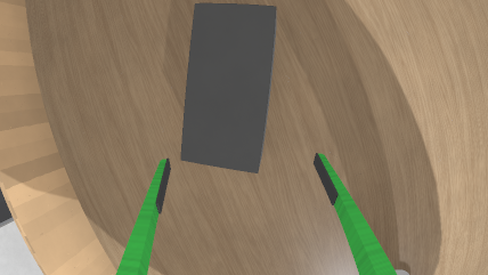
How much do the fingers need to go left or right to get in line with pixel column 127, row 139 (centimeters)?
13.8 cm left
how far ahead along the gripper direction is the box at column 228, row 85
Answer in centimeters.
11.6 cm
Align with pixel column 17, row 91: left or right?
Left
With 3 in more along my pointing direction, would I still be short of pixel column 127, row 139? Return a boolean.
True
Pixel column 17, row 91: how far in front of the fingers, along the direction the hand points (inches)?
9.2 in
